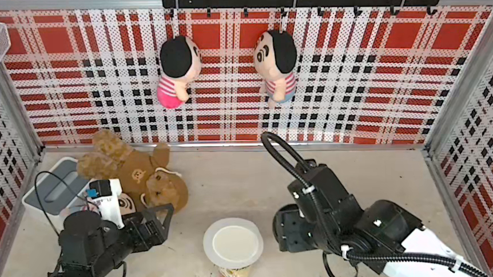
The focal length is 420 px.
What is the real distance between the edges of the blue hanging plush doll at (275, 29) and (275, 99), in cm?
15.7
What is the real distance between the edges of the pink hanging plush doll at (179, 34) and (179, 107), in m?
0.167
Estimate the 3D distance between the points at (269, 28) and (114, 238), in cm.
61.9
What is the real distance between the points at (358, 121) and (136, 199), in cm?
68.2
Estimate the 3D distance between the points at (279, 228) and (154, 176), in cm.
43.2
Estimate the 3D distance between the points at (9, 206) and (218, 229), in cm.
64.9
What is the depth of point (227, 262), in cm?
80.4
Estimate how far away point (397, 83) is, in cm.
113.0
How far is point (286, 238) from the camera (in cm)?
67.9
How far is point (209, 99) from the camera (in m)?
1.176
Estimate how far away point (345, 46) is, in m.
1.043
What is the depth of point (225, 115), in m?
1.231
